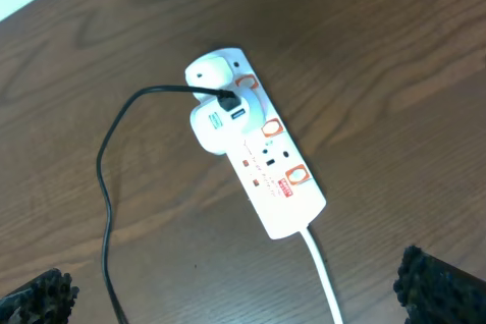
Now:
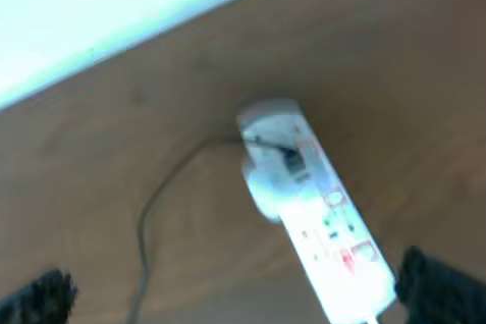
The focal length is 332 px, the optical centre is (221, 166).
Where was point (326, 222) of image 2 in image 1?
[264, 151]
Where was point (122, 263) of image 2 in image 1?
[89, 203]
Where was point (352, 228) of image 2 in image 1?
[287, 154]
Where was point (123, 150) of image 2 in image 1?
[74, 97]
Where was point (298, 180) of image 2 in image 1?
[235, 116]
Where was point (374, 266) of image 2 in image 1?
[306, 185]
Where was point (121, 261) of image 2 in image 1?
[88, 202]
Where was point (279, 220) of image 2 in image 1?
[223, 153]
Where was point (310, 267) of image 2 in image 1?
[251, 192]
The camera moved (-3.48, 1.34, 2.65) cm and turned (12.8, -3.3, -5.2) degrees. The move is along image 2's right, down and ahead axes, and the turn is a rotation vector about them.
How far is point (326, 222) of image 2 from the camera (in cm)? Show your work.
Same point in image 1: (264, 151)
Lens distortion: small
With the camera's turn undone = (264, 151) rotated by (-12.8, 3.3, 5.2) degrees = (282, 231)
Disparity in x = 282 - 326 = -44 px
Pixels from centre = 282 - 221 = 61 px
Depth = (focal length × move right - pixels from centre × move ahead) / disparity = (332 × (-3.48) - 61 × 2.65) / (-44) = (-1155.36 - 161.65) / (-44) = -1317.01 / (-44) = 29.9 cm
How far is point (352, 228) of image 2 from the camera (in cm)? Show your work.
Same point in image 1: (287, 154)
Lens distortion: small
With the camera's turn undone = (287, 154) rotated by (-12.8, 3.3, 5.2) degrees = (306, 236)
Disparity in x = 306 - 352 = -46 px
Pixels from centre = 306 - 221 = 85 px
Depth = (focal length × move right - pixels from centre × move ahead) / disparity = (332 × (-3.48) - 85 × 2.65) / (-46) = (-1155.36 - 225.25) / (-46) = -1380.61 / (-46) = 30.0 cm
